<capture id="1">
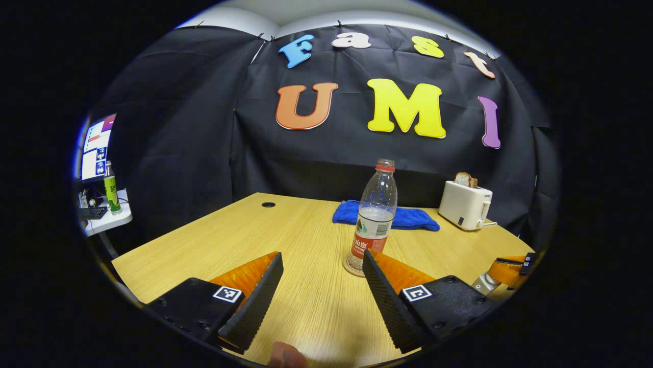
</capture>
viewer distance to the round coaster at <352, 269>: 25cm
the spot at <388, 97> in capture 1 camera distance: 57cm
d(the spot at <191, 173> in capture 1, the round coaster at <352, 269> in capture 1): 76cm
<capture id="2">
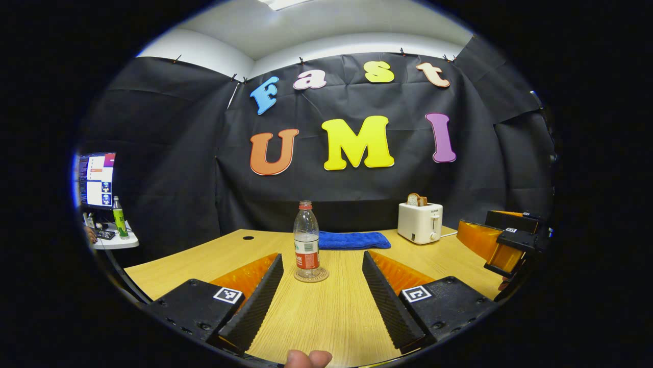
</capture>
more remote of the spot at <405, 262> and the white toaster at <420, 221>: the white toaster at <420, 221>
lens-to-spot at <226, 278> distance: 8cm
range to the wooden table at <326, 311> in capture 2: 21cm
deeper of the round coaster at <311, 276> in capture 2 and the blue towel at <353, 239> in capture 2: the blue towel
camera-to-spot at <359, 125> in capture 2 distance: 78cm
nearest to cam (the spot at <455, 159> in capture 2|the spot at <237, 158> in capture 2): the spot at <455, 159> in capture 2
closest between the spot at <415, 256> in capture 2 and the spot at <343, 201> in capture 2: the spot at <415, 256> in capture 2
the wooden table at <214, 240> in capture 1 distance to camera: 29cm
